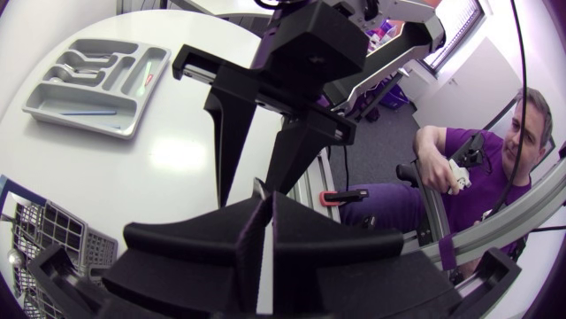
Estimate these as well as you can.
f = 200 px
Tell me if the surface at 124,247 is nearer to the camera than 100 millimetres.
no

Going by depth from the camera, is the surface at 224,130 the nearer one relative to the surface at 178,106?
yes

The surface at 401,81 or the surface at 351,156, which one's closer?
the surface at 351,156

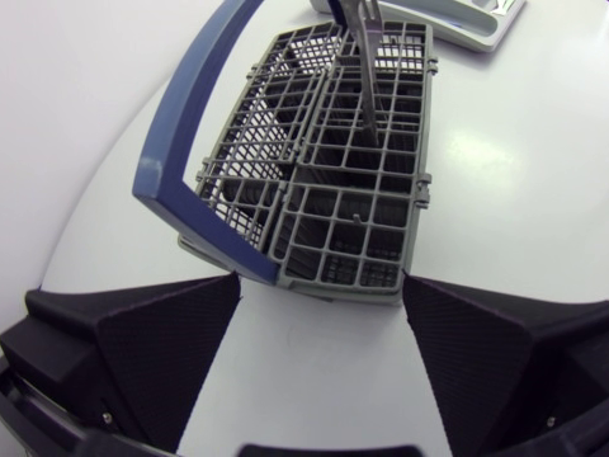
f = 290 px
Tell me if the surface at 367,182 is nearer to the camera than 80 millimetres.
no

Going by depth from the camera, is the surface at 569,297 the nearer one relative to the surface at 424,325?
no

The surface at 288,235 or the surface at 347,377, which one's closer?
the surface at 288,235

